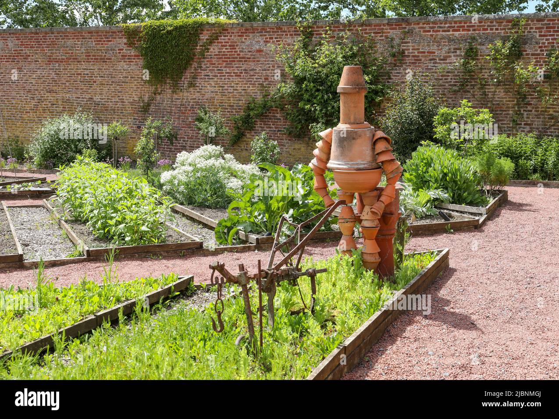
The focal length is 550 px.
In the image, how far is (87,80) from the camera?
17342 mm

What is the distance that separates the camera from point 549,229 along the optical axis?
7827mm

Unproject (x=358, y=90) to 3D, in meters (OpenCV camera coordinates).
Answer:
(0.72, -1.09, 4.99)

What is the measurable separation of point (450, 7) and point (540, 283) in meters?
21.3

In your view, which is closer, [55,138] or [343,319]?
[343,319]

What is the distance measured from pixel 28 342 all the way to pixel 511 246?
5.69 metres

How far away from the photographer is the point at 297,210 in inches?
281

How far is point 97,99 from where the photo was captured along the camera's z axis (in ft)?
56.9

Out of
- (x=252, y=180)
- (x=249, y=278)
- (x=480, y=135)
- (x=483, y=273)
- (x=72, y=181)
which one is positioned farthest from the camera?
(x=480, y=135)

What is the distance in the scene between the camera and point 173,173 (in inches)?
389

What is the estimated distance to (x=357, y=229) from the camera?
24.9 feet

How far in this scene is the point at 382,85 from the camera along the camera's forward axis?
1417 centimetres

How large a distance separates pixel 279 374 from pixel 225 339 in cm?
61

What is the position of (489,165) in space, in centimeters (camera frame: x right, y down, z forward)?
(375, -80, 979)

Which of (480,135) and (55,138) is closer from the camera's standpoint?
(480,135)

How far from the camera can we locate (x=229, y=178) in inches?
384

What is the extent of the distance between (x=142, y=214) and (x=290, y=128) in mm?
8882

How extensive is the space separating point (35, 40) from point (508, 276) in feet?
55.2

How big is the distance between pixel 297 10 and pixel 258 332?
24.8 m

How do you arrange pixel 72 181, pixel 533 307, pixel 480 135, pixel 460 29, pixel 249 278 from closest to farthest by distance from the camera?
pixel 249 278 → pixel 533 307 → pixel 72 181 → pixel 480 135 → pixel 460 29

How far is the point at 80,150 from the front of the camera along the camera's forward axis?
622 inches

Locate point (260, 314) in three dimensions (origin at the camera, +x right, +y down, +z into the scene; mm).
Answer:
(-118, 659, 3429)
